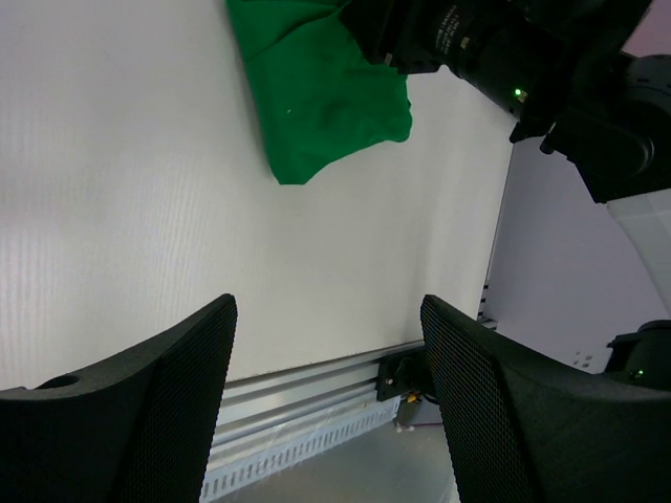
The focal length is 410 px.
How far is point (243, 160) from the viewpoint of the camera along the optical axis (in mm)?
384

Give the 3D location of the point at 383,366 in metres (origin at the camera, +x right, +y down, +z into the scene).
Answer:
(0.069, 0.167, 0.612)

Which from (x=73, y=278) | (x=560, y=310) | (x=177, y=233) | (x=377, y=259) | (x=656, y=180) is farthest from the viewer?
(x=560, y=310)

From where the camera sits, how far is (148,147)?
1.054 feet

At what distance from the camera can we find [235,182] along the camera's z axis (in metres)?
0.382

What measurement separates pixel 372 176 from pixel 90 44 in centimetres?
32.2

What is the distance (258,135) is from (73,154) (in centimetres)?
15.6

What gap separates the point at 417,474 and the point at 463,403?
2.534 ft

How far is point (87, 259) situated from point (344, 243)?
0.279m

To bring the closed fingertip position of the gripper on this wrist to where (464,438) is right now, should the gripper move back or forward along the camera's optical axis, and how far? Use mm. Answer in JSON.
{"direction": "back", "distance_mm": 47}

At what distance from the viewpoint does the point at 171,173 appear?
33.9 centimetres

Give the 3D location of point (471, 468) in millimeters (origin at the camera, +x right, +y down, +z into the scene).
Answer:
(33, 52, 99)

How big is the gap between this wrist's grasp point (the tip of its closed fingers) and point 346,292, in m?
0.379

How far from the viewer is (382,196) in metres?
0.537

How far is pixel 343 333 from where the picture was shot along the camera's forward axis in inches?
21.19

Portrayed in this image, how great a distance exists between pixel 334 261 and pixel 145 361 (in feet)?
1.361

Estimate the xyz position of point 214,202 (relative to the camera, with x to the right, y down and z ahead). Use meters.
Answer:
(-0.110, -0.046, 0.371)

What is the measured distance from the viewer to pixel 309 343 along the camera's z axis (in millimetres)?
496

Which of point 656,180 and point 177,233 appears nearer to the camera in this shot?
point 656,180

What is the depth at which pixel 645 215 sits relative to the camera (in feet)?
0.862

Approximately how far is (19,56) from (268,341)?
1.047 ft

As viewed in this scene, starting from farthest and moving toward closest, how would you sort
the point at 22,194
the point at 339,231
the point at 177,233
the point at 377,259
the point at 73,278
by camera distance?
the point at 377,259, the point at 339,231, the point at 177,233, the point at 73,278, the point at 22,194

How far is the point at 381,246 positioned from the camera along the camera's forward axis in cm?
55.8

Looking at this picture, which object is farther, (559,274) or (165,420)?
(559,274)

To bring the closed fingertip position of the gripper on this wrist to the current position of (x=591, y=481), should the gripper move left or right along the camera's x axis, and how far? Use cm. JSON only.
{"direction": "right", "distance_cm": 4.0}

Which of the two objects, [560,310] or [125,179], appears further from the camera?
[560,310]

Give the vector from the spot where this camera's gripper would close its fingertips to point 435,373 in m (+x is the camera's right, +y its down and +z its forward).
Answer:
(0.035, 0.020, -0.018)
